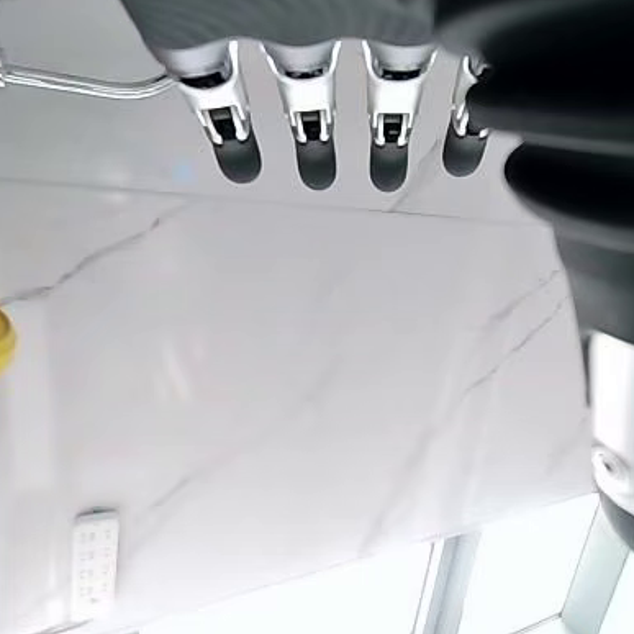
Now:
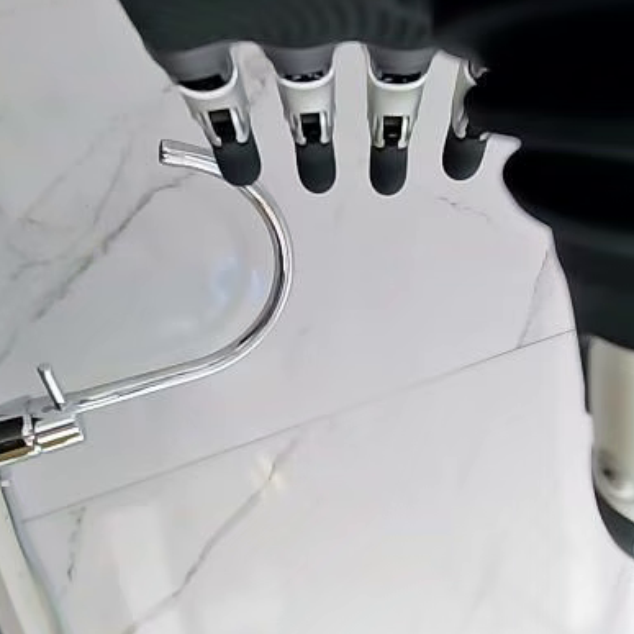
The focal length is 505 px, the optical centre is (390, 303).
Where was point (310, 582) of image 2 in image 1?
[166, 327]
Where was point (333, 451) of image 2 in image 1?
[214, 228]
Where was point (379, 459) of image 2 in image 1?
[252, 252]
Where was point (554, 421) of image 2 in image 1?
[411, 287]
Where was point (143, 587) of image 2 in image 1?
[22, 270]
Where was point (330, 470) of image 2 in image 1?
[207, 243]
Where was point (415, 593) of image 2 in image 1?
[253, 375]
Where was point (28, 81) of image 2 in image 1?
out of view
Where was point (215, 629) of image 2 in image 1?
[75, 331]
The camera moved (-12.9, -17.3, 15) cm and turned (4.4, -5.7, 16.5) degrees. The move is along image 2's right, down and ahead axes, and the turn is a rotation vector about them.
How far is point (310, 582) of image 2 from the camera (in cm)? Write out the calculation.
In image 1: (166, 327)
Lens distortion: small
Without the rotation = (166, 327) rotated by (-4.4, 5.7, -16.5) degrees = (242, 418)
Shift in y = 418 - 582 = -164 px
Pixels from centre = 418 - 303 = 115 px
Depth = (focal length · move down - pixels from centre · move ahead) / shift = (505 · (-17.3) - 115 · 15) / (-164) = (-8736.5 - 1725) / (-164) = -10461.5 / (-164) = 63.8 cm
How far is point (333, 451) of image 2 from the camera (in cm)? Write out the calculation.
In image 1: (214, 228)
Lens distortion: small
Without the rotation = (214, 228) rotated by (-4.4, 5.7, -16.5) degrees = (261, 312)
Shift in y = 312 - 451 = -139 px
Pixels from centre = 312 - 303 = 9 px
Depth = (focal length · move down - pixels from centre · move ahead) / shift = (505 · (-17.3) - 9 · 15) / (-139) = (-8736.5 - 135) / (-139) = -8871.5 / (-139) = 63.8 cm
